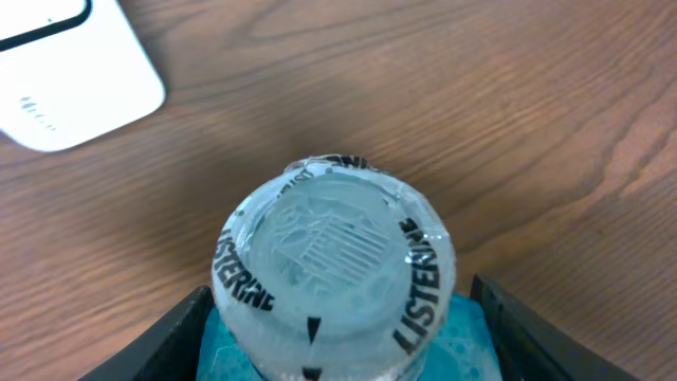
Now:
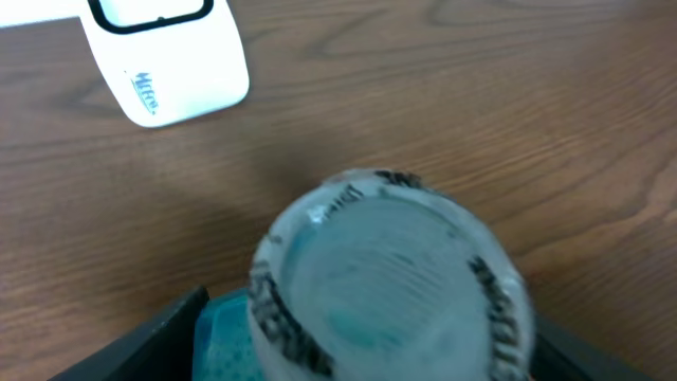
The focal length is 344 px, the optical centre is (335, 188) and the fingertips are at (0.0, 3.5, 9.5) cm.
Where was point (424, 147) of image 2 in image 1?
[367, 139]
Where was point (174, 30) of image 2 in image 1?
[50, 42]
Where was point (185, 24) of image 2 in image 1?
[63, 34]
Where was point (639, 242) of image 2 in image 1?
[593, 224]
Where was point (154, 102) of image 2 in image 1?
[50, 125]
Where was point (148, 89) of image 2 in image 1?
[37, 113]
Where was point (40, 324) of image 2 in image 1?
out of view
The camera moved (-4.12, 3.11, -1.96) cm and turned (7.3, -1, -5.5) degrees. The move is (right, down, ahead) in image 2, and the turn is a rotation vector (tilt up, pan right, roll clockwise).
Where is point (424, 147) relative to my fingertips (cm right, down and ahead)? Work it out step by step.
In image 1: (367, 139)
Lens distortion: small
Corrected for the turn = (367, 139) rotated by (-7.3, 1, 5.5) degrees = (375, 187)
Shift in x = 375 - 424 = -49 px
Pixels from centre = 375 - 335 = 40 px
Depth = (focal length * move right - pixels from centre * move ahead) / shift = (344 * (-4.12) - 40 * (-1.96)) / (-49) = (-1417.28 - (-78.4)) / (-49) = -1338.88 / (-49) = 27.3 cm
Right of the camera = (x - centre x) * depth / focal length = (424 - 335) * 27.3 / 344 = 7.1 cm
Down from the camera = (y - centre y) * depth / focal length = (147 - 188) * 27.3 / 344 = -3.3 cm
Offset = (right, down, depth) - fingertips = (7.1, -3.3, 27.3) - (0.0, 3.5, 9.5) = (7.1, -6.8, 17.8) cm
Between the fingers? no
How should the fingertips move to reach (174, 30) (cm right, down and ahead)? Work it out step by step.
In image 1: (50, 42)
Lens distortion: small
Corrected for the turn = (50, 42) rotated by (-7.3, 1, 5.5) degrees = (85, 69)
Shift in x = 85 - 174 = -89 px
Pixels from centre = 85 - 335 = -250 px
Depth = (focal length * move right - pixels from centre * move ahead) / shift = (344 * (-4.12) - (-250) * (-1.96)) / (-89) = (-1417.28 - 490) / (-89) = -1907.28 / (-89) = 21.4 cm
Right of the camera ~ -10.2 cm
Down from the camera ~ -10.0 cm
Offset = (right, down, depth) - fingertips = (-10.2, -10.0, 21.4) - (0.0, 3.5, 9.5) = (-10.2, -13.5, 11.9) cm
Between the fingers? no
